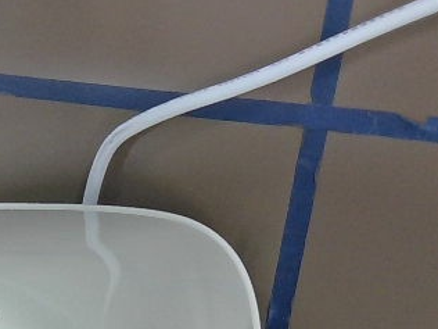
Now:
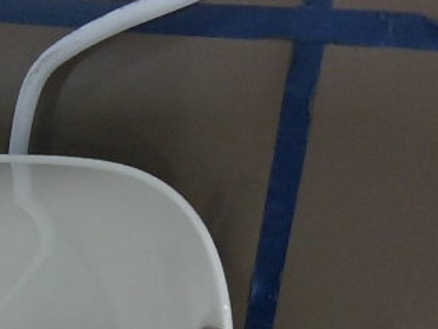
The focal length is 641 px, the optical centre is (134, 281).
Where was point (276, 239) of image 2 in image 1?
[289, 274]
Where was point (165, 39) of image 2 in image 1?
[207, 122]
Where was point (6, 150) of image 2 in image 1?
[80, 201]
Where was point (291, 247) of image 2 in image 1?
[301, 280]
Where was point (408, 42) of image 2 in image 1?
[388, 132]
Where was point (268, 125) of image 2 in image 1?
[284, 188]
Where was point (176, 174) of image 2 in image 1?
[212, 222]
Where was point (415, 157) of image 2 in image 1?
[393, 215]
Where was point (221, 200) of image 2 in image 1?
[246, 243]
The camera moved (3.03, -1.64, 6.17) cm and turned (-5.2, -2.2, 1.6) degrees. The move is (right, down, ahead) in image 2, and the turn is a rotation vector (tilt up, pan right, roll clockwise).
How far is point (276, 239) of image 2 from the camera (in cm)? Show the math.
In image 1: (289, 274)
Lens distortion: small
Corrected for the turn = (289, 274) rotated by (5.2, 2.2, -1.6) degrees = (315, 210)
Parallax in x = 315 - 276 = 39 px
Pixels from centre = 315 - 134 = 181 px
Depth = (focal length * move right - pixels from centre * move ahead) / parallax = (641 * 3.03 - 181 * 6.17) / 39 = (1942.23 - 1116.77) / 39 = 825.46 / 39 = 21.2 cm
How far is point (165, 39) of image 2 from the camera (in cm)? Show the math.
In image 1: (207, 122)
Lens distortion: small
Corrected for the turn = (207, 122) rotated by (5.2, 2.2, -1.6) degrees = (229, 55)
Parallax in x = 229 - 165 = 64 px
Pixels from centre = 229 - 134 = 95 px
Depth = (focal length * move right - pixels from centre * move ahead) / parallax = (641 * 3.03 - 95 * 6.17) / 64 = (1942.23 - 586.15) / 64 = 1356.08 / 64 = 21.2 cm
